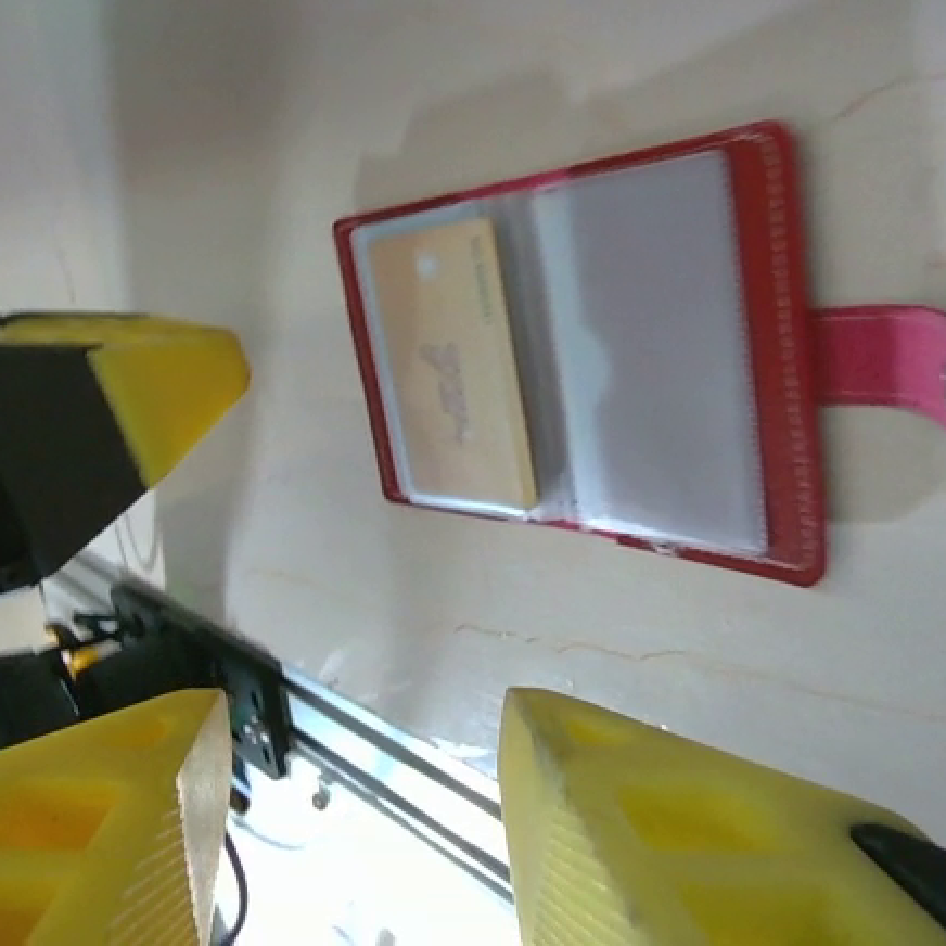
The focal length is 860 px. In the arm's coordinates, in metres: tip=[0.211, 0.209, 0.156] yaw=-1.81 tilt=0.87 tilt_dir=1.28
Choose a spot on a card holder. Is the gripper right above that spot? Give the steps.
Card holder: at (597, 354)
Spot straight below the gripper: (882, 407)
Gap right in the picture ≈ -0.067 m
Gap up in the picture ≈ -0.006 m (as if seen from straight overhead; perspective puts the point's pixel above the landing spot)
Picture right, in the arm's axes = (cos(yaw), sin(yaw)) = (cos(-1.81), sin(-1.81)) = (-0.237, -0.972)
Picture up, in the arm's axes = (-sin(yaw), cos(yaw)) = (0.972, -0.237)
Move = gap right × picture right + gap up × picture up = -0.067 × (-0.237, -0.972) + (-0.006) × (0.972, -0.237) = (0.010, 0.067) m
Target = tip + move = (0.211, 0.209) + (0.010, 0.067) = (0.221, 0.276) m
Length of the move = √(0.010² + 0.067²) = 0.068 m
Lined up (within 0.02 m)? 0.068 ≥ 0.02, so no
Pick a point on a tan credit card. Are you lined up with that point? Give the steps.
Tan credit card: at (437, 300)
Spot straight below the gripper: (882, 407)
Gap right in the picture ≈ -0.121 m
Gap up in the picture ≈ -0.003 m
Picture right, in the arm's axes = (cos(yaw), sin(yaw)) = (cos(-1.81), sin(-1.81)) = (-0.237, -0.972)
Picture up, in the arm's axes = (-sin(yaw), cos(yaw)) = (0.972, -0.237)
Move = gap right × picture right + gap up × picture up = -0.121 × (-0.237, -0.972) + (-0.003) × (0.972, -0.237) = (0.026, 0.118) m
Target = tip + move = (0.211, 0.209) + (0.026, 0.118) = (0.237, 0.327) m
Length of the move = √(0.026² + 0.118²) = 0.121 m
Lined up (within 0.02 m)? 0.121 ≥ 0.02, so no
